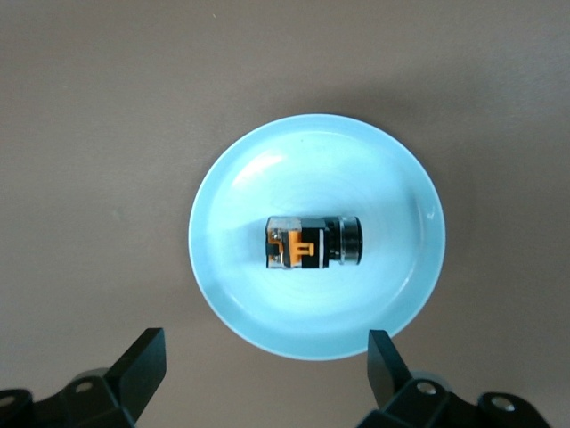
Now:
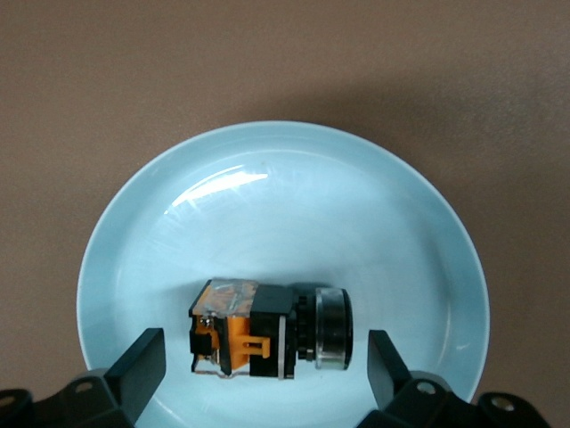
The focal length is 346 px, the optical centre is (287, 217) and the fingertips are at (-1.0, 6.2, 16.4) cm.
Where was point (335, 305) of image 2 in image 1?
[351, 225]
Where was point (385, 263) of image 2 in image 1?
[381, 203]
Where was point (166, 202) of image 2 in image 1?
[240, 169]
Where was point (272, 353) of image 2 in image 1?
[315, 252]
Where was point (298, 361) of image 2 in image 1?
[330, 259]
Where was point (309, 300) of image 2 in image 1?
[335, 223]
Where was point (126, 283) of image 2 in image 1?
[216, 223]
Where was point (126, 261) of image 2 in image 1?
[215, 209]
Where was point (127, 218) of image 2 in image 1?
[218, 179]
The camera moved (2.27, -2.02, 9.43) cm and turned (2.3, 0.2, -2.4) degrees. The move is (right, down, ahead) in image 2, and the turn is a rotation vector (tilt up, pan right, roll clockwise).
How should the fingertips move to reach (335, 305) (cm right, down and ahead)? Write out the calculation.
In image 1: (351, 225)
Lens distortion: small
Without the rotation = (351, 225) rotated by (-2.3, -0.2, 2.4) degrees = (349, 242)
Disparity in y = 242 - 305 = -63 px
Pixels from centre = 242 - 217 = 25 px
Depth = (focal length * move down - pixels from centre * move ahead) / disparity = (346 * (-2.02) - 25 * 9.43) / (-63) = (-698.92 - 235.75) / (-63) = -934.67 / (-63) = 14.8 cm
Right of the camera = (x - centre x) * depth / focal length = (335 - 287) * 14.8 / 346 = 2.1 cm
Down from the camera = (y - centre y) * depth / focal length = (305 - 217) * 14.8 / 346 = 3.8 cm
Offset = (right, down, depth) - fingertips = (2.1, 3.8, 14.8) - (-1.0, 6.2, 16.4) = (3.1, -2.4, -1.6) cm
Is that point where the fingertips would close? no
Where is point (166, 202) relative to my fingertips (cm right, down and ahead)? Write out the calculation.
In image 1: (240, 169)
Lens distortion: small
Without the rotation = (240, 169) rotated by (-2.3, -0.2, 2.4) degrees = (241, 181)
Disparity in x = 241 - 166 = 75 px
Pixels from centre = 241 - 287 = -46 px
Depth = (focal length * move right - pixels from centre * move ahead) / disparity = (346 * 2.27 - (-46) * 9.43) / 75 = (785.42 - (-433.78)) / 75 = 1219.2 / 75 = 16.3 cm
Right of the camera = (x - centre x) * depth / focal length = (166 - 287) * 16.3 / 346 = -5.7 cm
Down from the camera = (y - centre y) * depth / focal length = (202 - 217) * 16.3 / 346 = -0.7 cm
Offset = (right, down, depth) - fingertips = (-5.7, -0.7, 16.3) - (-1.0, 6.2, 16.4) = (-4.7, -6.9, -0.1) cm
Is that point where the fingertips would close? no
